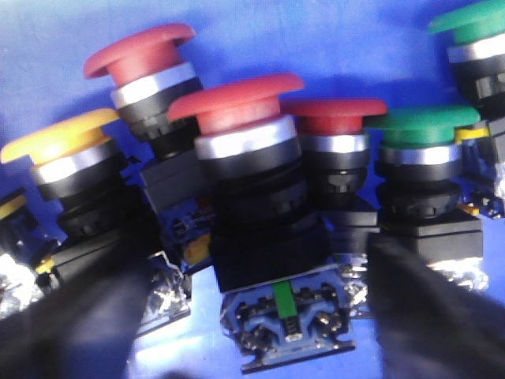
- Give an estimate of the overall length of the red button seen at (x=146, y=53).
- 1.4 inches.
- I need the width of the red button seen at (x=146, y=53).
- 0.5 inches.
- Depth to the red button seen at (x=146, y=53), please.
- 4.5 inches.
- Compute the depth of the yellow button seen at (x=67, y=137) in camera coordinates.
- 4.5 inches.
